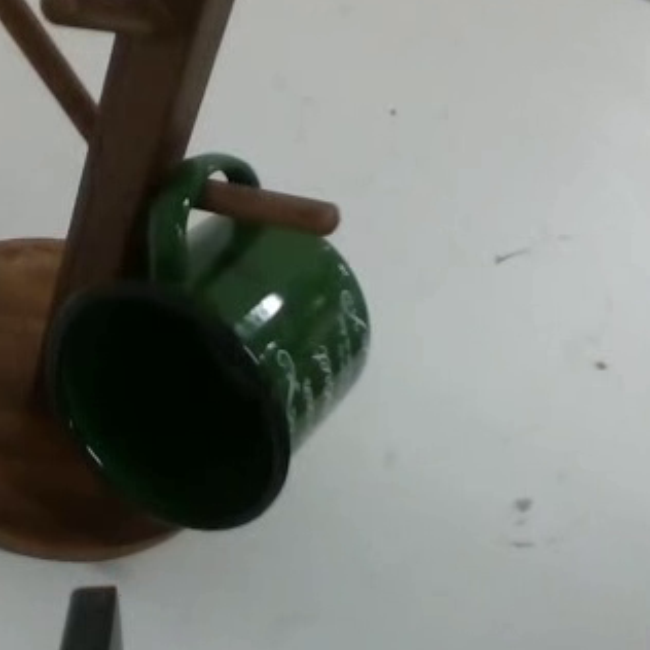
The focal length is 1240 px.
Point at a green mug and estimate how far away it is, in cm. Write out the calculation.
Pixel: (196, 373)
Opposite edges: (129, 284), (309, 431)
Size in the image = √((309 - 129)² + (431 - 284)²) = 232 px
Actual size ≈ 7.4 cm
Distance = focal length × actual size / size in the image = 1240 × 7.4 / 232 = 39.6 cm
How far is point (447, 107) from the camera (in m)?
0.664
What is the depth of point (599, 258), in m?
0.632
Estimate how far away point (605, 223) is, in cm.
64.7
